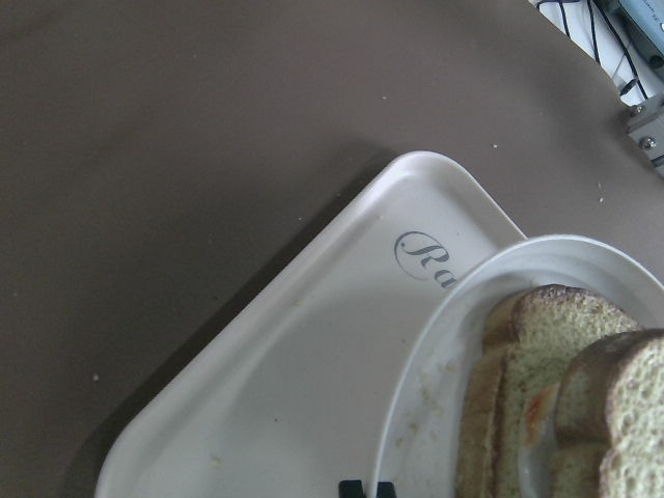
Between the point at (606, 191) and the point at (348, 389), the one more in the foreground is the point at (348, 389).
The point at (379, 398) lies at roughly 205 millimeters from the camera.
From the lens, the point at (208, 371) is about 175 millimeters away.
